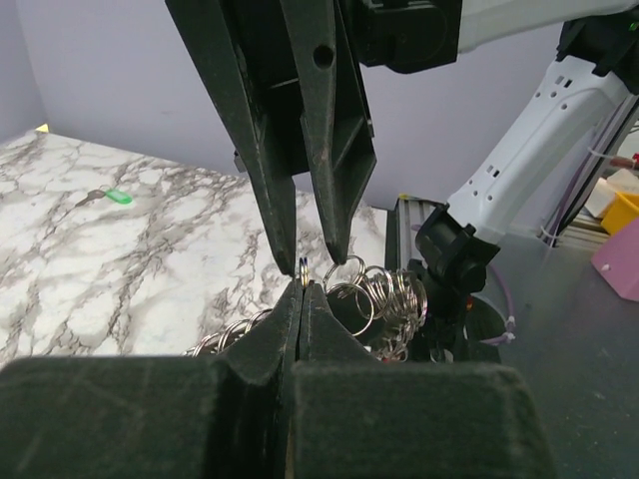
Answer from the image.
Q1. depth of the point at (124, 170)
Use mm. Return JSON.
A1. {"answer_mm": 701}

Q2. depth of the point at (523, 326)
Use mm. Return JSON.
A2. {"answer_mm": 550}

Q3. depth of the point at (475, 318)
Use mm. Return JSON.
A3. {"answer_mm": 551}

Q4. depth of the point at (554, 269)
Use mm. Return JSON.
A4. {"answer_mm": 680}

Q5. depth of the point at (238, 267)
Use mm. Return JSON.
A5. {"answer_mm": 547}

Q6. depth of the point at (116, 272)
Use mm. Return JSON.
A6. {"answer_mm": 500}

